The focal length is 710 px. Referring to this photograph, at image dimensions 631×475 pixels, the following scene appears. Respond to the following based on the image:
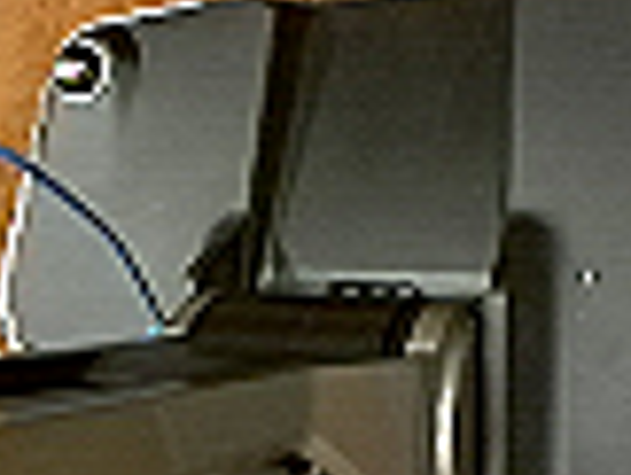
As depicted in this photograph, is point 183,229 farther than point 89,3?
No

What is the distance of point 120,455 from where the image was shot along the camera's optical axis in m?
0.194

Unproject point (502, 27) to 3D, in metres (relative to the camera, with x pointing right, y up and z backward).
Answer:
(0.127, 0.144, -0.461)

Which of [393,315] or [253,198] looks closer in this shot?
[393,315]

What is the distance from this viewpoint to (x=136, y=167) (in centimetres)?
56.7

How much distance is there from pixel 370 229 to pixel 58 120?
0.937ft

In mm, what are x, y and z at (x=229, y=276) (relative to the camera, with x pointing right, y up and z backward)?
(-58, -27, -511)

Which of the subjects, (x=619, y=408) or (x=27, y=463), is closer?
(x=27, y=463)

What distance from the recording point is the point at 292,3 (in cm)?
54.8

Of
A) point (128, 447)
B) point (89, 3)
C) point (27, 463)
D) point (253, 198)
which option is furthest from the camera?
point (89, 3)

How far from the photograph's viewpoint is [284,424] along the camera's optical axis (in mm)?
270

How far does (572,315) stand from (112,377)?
0.850ft

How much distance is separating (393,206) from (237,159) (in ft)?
0.391

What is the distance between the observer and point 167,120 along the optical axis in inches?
21.87

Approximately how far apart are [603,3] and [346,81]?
0.196m

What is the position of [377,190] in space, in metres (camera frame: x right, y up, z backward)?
(0.044, 0.033, -0.493)

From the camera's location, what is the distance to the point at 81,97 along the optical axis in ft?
1.945

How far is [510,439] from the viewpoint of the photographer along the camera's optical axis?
1.296 feet

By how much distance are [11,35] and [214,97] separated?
73.3 centimetres

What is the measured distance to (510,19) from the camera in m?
0.458

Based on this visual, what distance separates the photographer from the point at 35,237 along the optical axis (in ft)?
2.027

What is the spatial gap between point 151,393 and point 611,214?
287mm

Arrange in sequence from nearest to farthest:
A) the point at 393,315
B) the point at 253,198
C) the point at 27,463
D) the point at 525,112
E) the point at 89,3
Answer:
1. the point at 27,463
2. the point at 393,315
3. the point at 525,112
4. the point at 253,198
5. the point at 89,3
